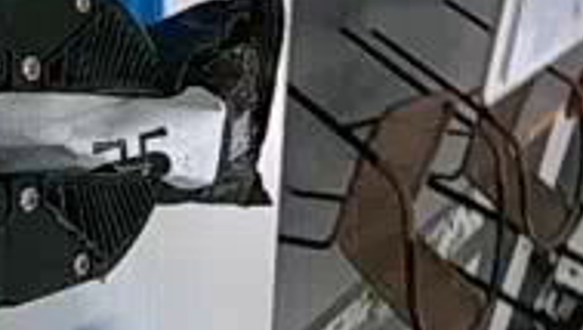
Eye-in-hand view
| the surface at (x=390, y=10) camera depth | 2.16 meters |
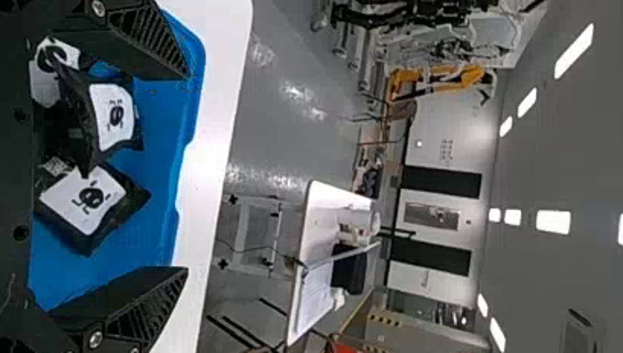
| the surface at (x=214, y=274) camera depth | 1.91 meters |
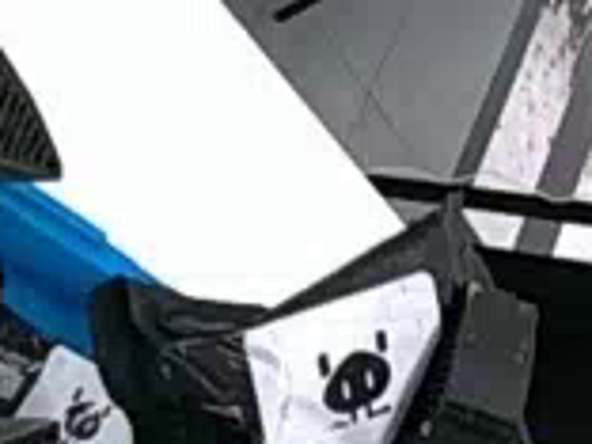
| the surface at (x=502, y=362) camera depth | 0.25 meters |
